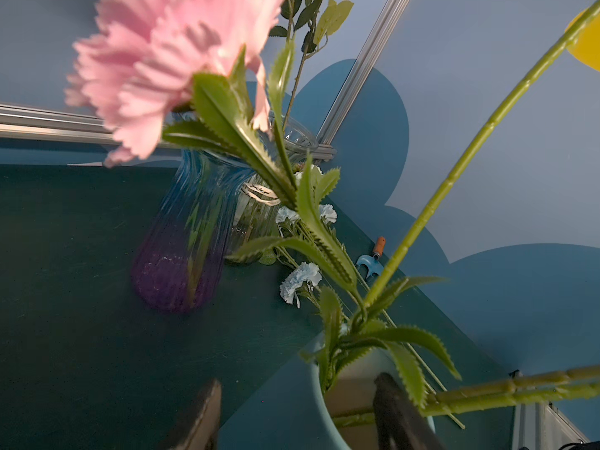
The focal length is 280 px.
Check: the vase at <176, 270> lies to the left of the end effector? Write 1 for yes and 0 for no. 1
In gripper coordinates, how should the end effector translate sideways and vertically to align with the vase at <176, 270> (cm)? left by 13.2cm and down by 9.8cm
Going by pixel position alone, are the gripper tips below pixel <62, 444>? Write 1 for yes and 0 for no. 0
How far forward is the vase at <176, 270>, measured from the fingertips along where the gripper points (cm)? 18.4cm
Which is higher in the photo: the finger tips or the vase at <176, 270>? the vase at <176, 270>
